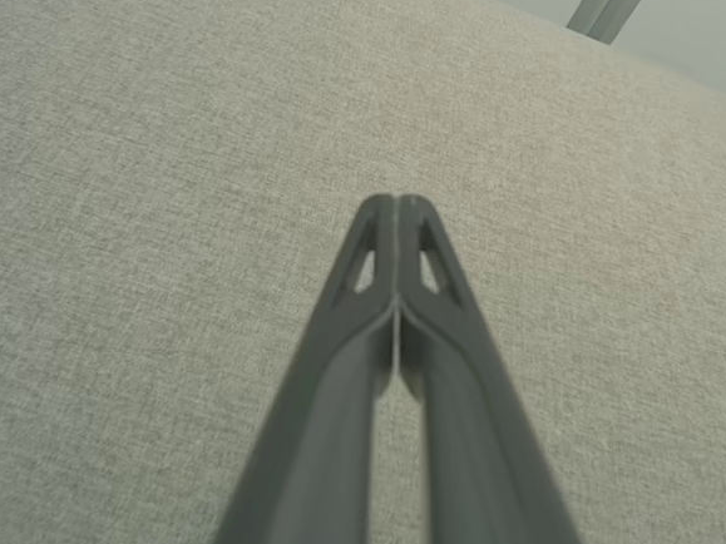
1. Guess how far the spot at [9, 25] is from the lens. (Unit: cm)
23.6 cm
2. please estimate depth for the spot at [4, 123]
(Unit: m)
0.208 m
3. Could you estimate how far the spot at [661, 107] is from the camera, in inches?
14.9 in
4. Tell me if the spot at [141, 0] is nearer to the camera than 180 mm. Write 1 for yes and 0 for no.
0
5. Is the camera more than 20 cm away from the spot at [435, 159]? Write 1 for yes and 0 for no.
1
